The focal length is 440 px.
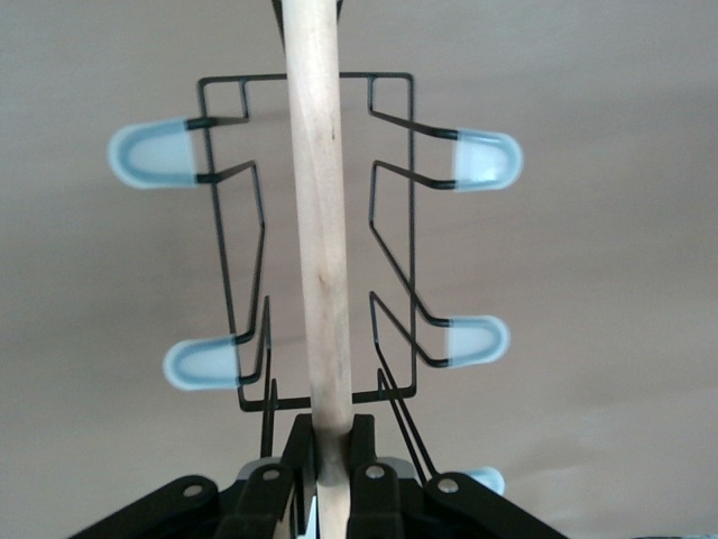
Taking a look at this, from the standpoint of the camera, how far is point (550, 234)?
48.6 cm

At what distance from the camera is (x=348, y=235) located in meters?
0.470

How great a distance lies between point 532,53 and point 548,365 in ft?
1.211

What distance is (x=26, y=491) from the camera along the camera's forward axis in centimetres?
58.4

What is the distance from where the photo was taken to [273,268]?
0.479 meters

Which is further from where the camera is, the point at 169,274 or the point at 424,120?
the point at 169,274

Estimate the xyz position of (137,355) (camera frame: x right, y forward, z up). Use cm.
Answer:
(-26.6, 51.1, -9.6)

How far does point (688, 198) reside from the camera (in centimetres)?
47.8

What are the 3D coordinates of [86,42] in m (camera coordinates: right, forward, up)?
(-0.242, 0.378, 0.204)

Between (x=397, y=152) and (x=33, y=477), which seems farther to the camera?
(x=33, y=477)

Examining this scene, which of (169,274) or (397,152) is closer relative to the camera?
(397,152)

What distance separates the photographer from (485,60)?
40.8 cm

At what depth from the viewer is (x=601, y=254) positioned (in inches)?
19.67

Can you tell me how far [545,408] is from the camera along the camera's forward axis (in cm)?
59.0

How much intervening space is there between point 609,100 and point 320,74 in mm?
433

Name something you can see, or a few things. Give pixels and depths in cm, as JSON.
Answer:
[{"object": "rod", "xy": [316, 225], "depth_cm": 12.0}]

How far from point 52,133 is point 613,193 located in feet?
1.875

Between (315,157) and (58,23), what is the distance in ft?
1.326
